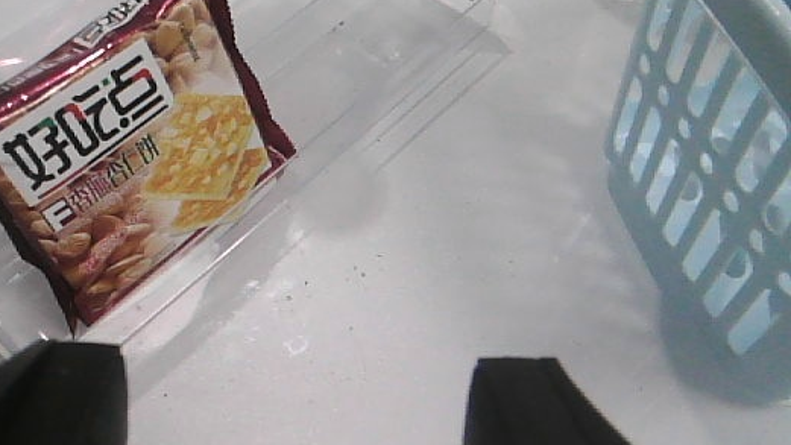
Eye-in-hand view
The span of the maroon-edged cracker packet located at (134, 142) from edge to edge is 135 millimetres.
